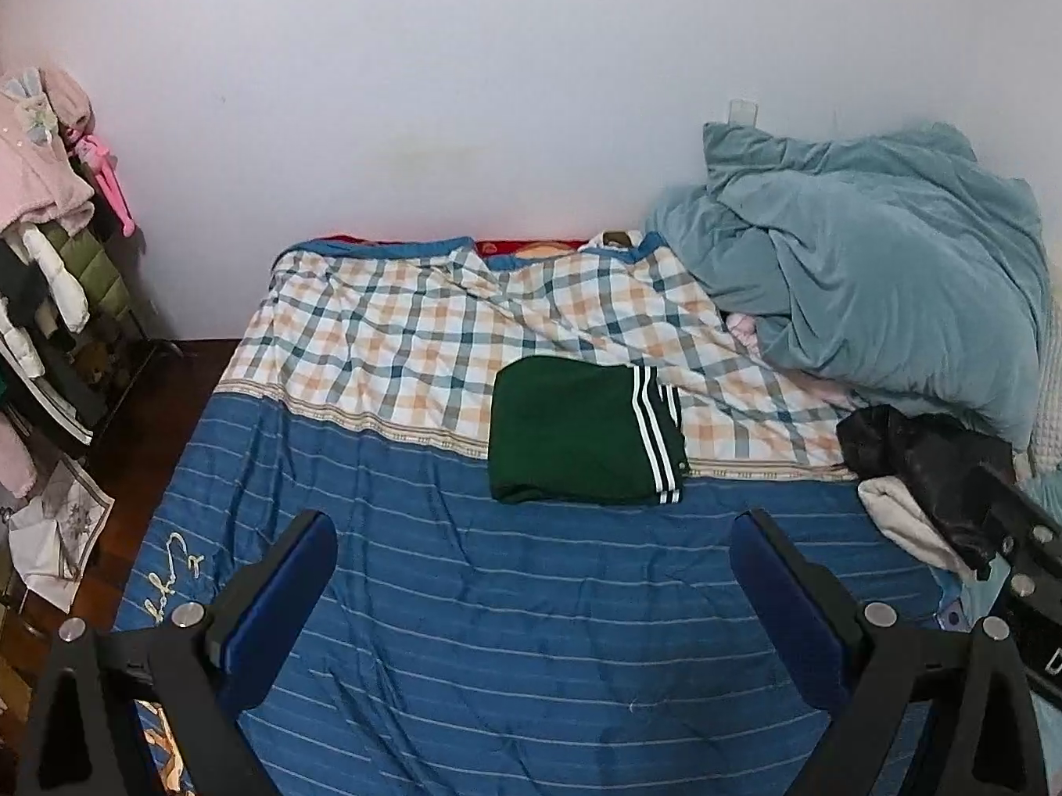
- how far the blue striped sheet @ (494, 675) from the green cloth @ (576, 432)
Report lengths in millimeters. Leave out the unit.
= 404
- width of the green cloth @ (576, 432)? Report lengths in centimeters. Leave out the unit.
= 32.5
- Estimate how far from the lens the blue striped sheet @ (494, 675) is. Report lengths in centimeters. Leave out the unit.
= 56.4
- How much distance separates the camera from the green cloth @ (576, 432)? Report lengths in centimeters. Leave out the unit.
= 77.4
